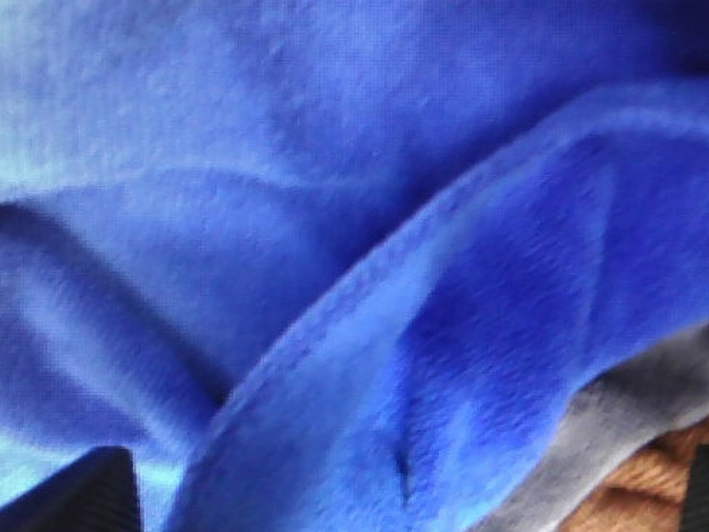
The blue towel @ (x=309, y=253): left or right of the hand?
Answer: Left.
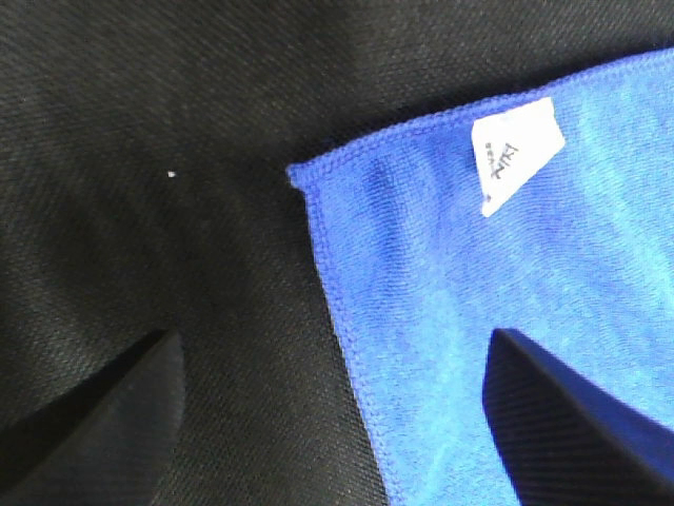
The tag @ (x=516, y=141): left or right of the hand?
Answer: Right.
